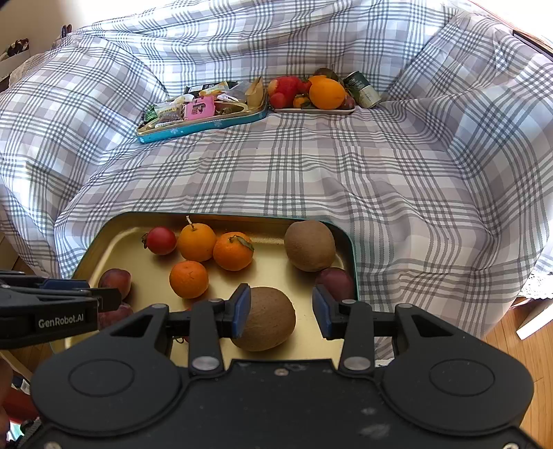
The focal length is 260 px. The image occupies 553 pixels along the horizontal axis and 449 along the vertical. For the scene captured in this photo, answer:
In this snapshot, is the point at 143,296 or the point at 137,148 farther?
the point at 137,148

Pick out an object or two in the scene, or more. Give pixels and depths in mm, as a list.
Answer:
- fuzzy brown kiwi [266, 319]: 192 mm

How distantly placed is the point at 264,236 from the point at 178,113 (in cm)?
38.5

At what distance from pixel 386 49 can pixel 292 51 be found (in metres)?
0.236

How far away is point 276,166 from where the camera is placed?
0.375 meters

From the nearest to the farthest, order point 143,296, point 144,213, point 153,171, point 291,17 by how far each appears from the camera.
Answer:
point 143,296 → point 144,213 → point 153,171 → point 291,17

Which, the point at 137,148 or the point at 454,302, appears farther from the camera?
the point at 137,148

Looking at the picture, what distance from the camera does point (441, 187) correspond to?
0.313m

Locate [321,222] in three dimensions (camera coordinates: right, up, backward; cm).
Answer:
(4.0, 0.5, -26.7)

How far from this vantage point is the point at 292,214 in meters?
0.296

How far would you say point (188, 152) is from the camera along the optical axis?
1.455 feet

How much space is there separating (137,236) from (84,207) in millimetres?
160

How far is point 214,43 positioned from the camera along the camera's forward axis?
19.08 inches

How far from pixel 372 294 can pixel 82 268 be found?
343 millimetres

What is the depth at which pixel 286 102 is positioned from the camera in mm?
511

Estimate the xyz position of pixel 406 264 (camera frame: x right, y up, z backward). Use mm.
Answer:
(130, -39, -249)

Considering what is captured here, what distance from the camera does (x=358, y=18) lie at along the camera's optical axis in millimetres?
424

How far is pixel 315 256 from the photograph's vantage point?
0.814 feet
